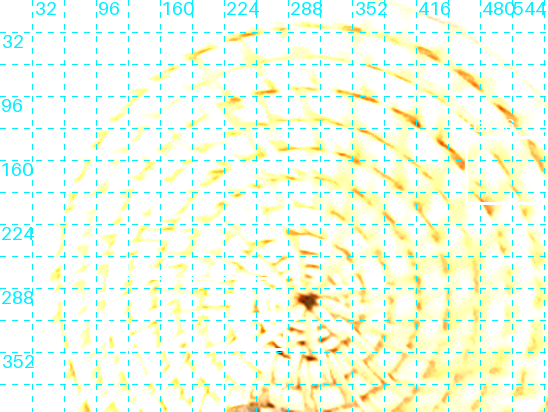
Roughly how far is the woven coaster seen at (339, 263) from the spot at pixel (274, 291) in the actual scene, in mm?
approx. 13 mm
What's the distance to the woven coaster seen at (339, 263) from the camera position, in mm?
approx. 145 mm
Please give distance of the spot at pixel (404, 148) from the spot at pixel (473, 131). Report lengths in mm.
approx. 12 mm
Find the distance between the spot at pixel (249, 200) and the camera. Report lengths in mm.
approx. 149 mm
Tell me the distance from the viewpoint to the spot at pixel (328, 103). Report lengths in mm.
approx. 145 mm
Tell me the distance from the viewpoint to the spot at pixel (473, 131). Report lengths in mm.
approx. 139 mm
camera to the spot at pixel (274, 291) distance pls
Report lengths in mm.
approx. 148 mm
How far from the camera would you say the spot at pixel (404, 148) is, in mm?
approx. 142 mm
